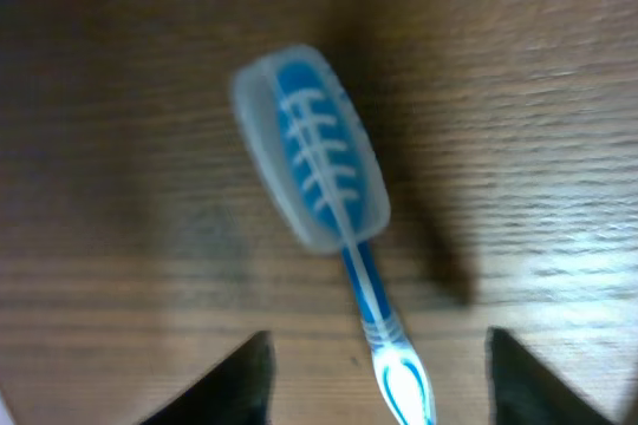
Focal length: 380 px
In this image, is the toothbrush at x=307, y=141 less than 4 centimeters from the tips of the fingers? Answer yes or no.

no

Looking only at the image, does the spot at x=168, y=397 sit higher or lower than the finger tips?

lower

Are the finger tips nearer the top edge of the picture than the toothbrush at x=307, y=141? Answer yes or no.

no

